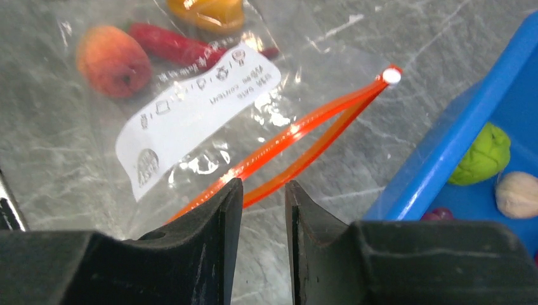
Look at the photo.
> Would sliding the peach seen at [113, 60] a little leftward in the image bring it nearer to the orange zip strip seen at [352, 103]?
no
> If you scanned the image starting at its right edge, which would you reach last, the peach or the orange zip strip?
the peach
